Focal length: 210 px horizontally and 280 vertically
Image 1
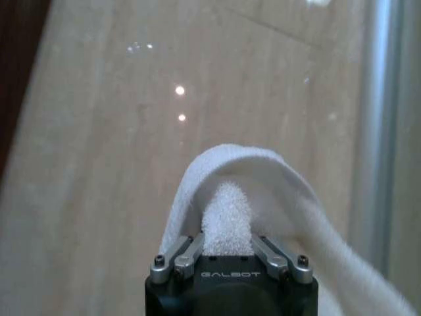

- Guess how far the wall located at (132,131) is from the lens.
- 31.8 centimeters
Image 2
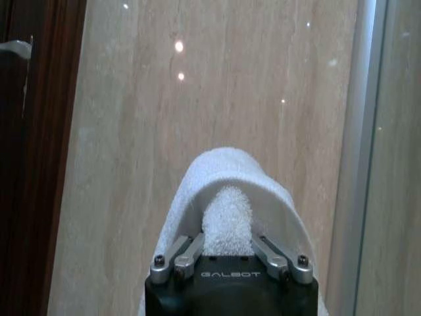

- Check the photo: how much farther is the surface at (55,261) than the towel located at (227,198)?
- 19.7 centimeters
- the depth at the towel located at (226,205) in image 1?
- 16.4 centimeters
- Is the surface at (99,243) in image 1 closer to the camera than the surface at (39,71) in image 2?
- Yes
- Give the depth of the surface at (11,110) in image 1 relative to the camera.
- 28.3 centimeters
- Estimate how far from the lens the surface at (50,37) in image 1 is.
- 30.8 centimeters
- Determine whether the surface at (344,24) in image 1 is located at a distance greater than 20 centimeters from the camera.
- Yes
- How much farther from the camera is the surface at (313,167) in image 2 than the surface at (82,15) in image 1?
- 10.3 centimeters
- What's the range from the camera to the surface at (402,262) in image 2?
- 43.1 centimeters
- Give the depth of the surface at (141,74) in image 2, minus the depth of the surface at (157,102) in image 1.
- 5.5 centimeters
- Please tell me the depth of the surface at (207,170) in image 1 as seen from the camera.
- 17.6 centimeters
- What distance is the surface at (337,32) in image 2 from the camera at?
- 43.9 centimeters
